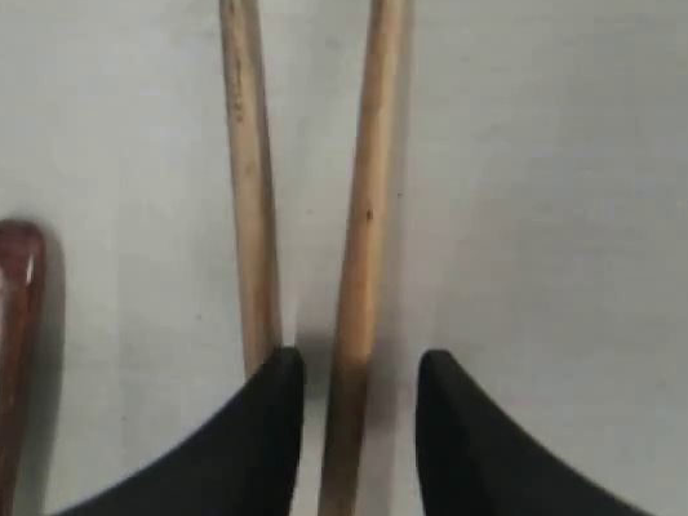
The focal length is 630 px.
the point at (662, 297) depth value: 122 millimetres.
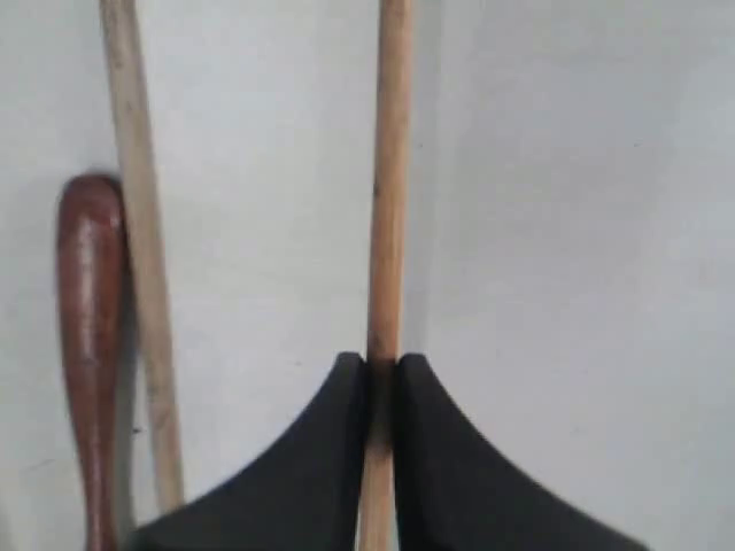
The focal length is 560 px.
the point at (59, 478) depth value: 167 millimetres.
